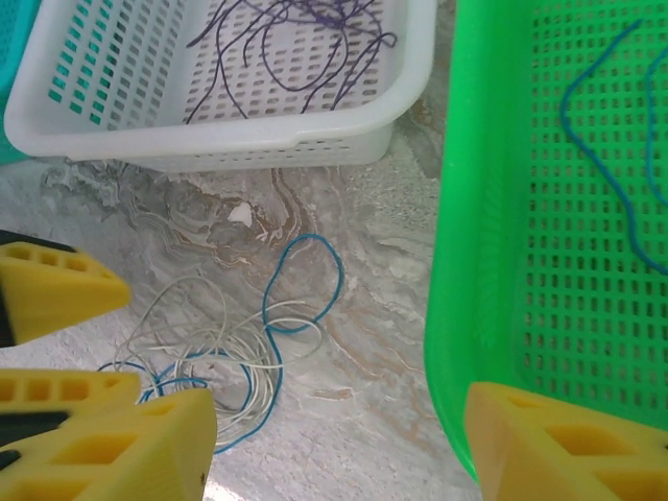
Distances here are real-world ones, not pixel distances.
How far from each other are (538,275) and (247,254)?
194 mm

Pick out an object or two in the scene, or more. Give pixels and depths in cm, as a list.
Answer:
- green basket (470, 261): 16.0 cm
- white basket (209, 146): 20.4 cm

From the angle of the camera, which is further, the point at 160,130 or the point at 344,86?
the point at 344,86

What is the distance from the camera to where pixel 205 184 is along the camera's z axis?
13.00 inches

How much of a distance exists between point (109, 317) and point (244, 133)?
8.25 inches

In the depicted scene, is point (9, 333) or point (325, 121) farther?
point (9, 333)

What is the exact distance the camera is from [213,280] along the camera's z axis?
30.2 centimetres

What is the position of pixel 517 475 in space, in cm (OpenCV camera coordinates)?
(3.1, 3.9, 7.0)

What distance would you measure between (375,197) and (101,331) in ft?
0.769

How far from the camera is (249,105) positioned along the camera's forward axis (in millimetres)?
333

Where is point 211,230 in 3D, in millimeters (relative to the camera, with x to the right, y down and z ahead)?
(-96, -16, 315)

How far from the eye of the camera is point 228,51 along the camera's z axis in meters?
0.358

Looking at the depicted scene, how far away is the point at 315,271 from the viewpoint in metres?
0.282

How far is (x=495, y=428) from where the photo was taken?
0.078 meters

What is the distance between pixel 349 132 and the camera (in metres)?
0.185

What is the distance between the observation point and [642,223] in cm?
22.9

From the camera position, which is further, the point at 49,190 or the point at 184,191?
the point at 49,190

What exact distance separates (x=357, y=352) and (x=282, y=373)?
0.171 ft
